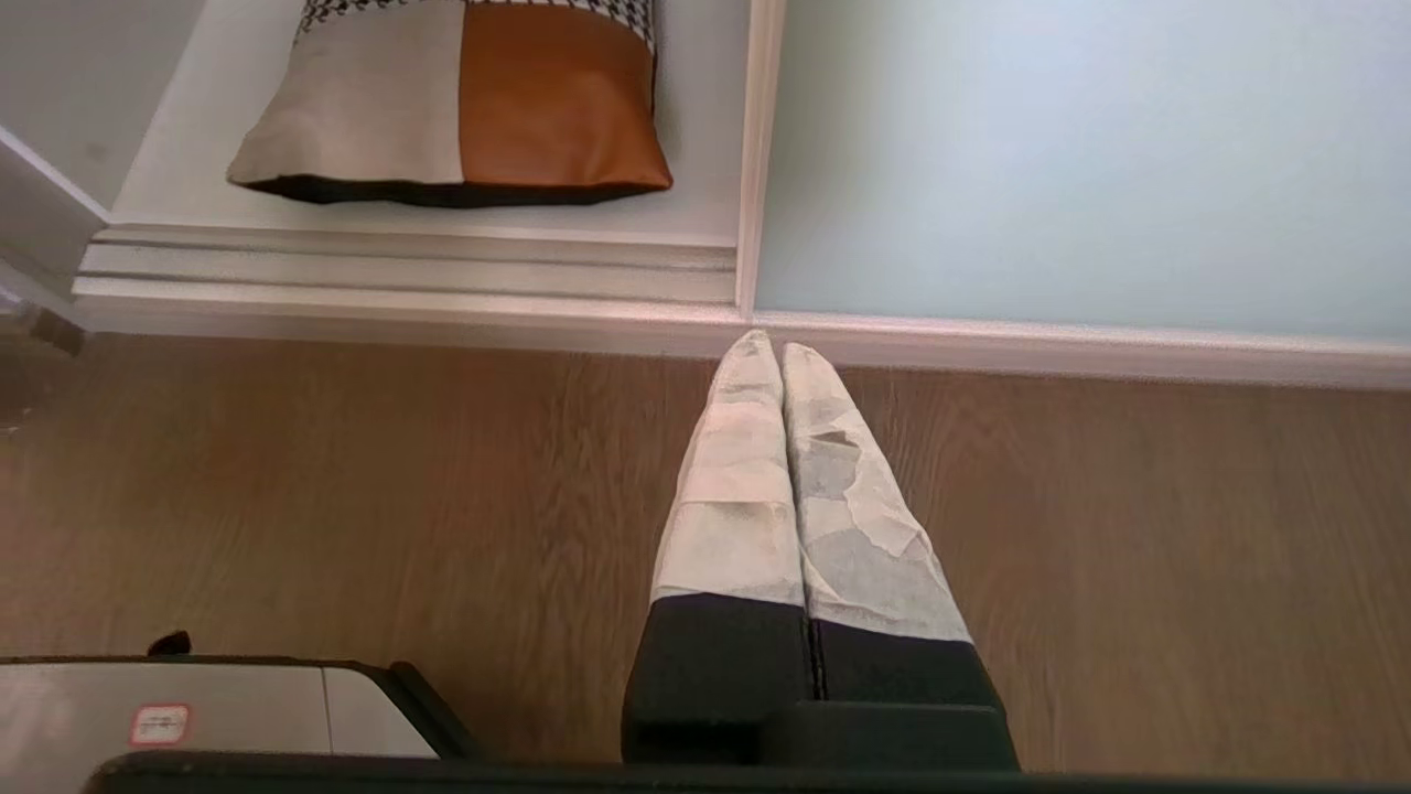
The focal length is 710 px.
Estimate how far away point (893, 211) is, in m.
0.590
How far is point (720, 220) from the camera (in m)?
0.804
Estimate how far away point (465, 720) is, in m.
0.674
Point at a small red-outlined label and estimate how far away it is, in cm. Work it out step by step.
Location: (159, 720)
Edge pixels: (132, 725), (186, 725)
Span in the image = 186 - 132 = 54 px
Real span ≈ 3.3 cm
Depth = focal length * real span / span in the image = 710 * 3.3 / 54 = 43.4 cm
